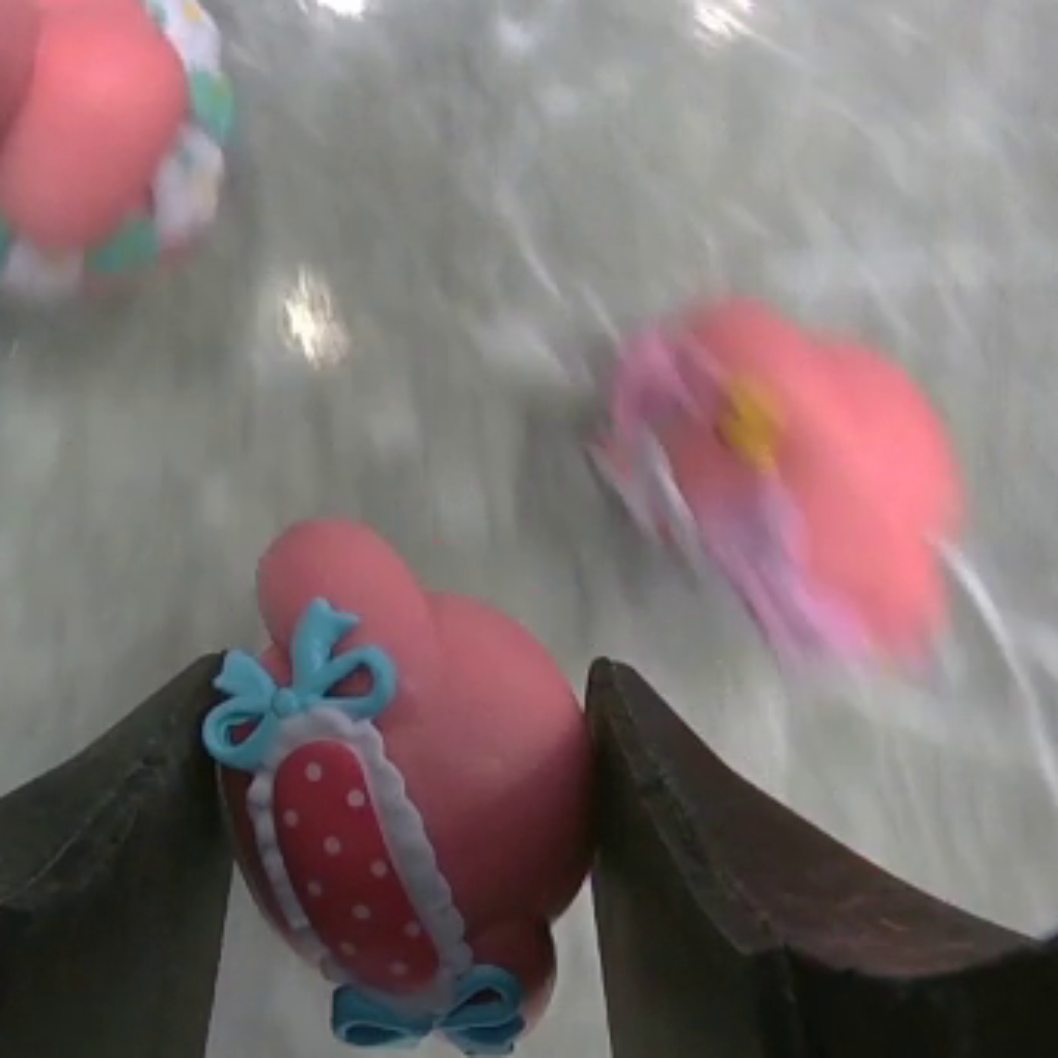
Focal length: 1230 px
The length of the pink rounded toy seen at (767, 449) is about 5.6 cm.
Judging by eye, the pink rounded toy seen at (767, 449) is 15.4 cm from the camera.
